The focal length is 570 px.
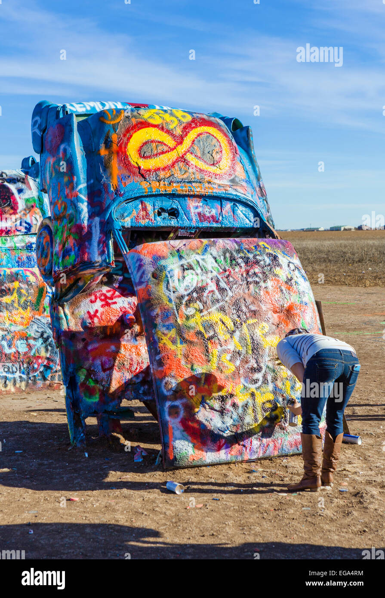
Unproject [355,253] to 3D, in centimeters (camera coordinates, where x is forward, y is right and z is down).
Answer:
(3581, 1020, -284)

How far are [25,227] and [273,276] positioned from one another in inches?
195

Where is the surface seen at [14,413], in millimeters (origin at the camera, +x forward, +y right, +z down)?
(7781, -2422, 1559)

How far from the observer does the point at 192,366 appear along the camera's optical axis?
5359 millimetres

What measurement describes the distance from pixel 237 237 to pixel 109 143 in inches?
71.1

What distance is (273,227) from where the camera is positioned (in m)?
6.66

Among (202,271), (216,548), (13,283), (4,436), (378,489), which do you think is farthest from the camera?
(13,283)

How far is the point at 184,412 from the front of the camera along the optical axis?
5246 millimetres

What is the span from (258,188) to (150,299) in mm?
2123

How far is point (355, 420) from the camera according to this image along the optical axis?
6.82 meters

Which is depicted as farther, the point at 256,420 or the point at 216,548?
the point at 256,420

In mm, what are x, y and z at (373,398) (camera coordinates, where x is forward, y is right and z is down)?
(7797, 2468, 1351)

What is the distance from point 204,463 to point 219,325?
4.27 ft

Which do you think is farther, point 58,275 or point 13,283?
point 13,283

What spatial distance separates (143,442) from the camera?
6.38m

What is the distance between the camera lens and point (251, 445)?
212 inches

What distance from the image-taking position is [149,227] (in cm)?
604

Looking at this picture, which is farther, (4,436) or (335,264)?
(335,264)

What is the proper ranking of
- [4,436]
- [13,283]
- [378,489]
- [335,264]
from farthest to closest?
[335,264] → [13,283] → [4,436] → [378,489]

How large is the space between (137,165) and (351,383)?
309 cm

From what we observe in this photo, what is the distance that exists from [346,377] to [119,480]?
7.32 ft

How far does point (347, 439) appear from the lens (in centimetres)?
603

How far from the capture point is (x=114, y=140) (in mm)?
5926
